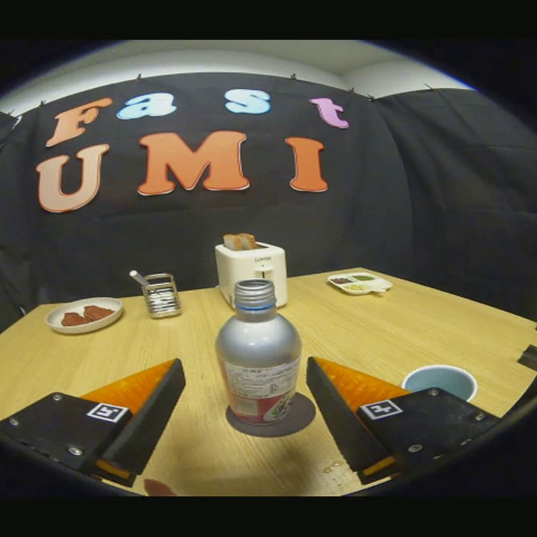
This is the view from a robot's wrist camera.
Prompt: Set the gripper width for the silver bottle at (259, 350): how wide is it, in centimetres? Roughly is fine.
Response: 6 centimetres

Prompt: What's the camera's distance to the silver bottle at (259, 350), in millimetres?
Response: 152 millimetres

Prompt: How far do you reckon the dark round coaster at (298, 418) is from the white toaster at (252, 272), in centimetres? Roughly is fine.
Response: 32 centimetres

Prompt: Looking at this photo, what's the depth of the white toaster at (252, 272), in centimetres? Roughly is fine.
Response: 46 centimetres

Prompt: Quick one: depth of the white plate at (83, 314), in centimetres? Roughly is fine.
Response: 47 centimetres

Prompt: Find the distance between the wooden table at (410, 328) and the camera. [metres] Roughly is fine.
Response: 0.32 metres

